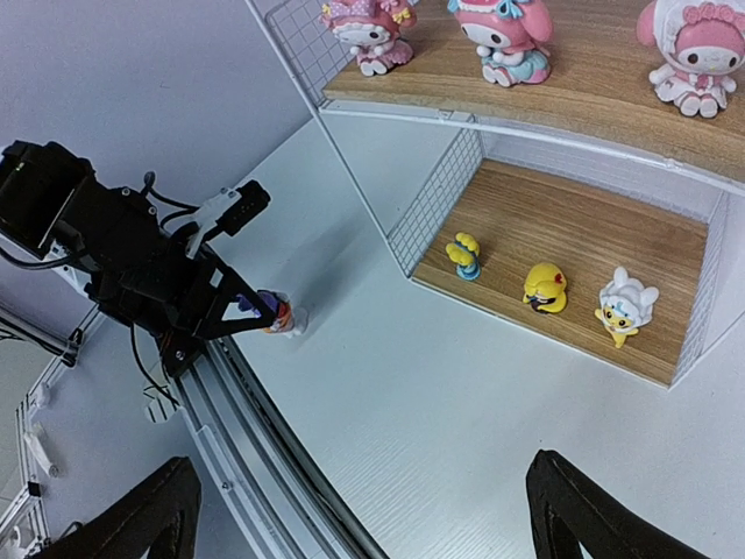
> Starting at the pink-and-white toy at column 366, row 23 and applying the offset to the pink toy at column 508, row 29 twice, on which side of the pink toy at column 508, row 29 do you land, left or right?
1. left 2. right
2
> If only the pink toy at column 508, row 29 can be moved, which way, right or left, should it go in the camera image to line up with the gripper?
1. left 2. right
1
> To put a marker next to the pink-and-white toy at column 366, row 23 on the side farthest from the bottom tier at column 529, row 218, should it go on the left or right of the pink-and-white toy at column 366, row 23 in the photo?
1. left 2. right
1
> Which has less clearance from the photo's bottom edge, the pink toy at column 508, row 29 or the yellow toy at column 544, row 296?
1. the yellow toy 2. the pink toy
1
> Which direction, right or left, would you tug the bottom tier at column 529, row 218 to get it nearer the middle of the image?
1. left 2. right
1
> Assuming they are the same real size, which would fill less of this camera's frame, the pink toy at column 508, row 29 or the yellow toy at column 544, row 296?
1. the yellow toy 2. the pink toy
1
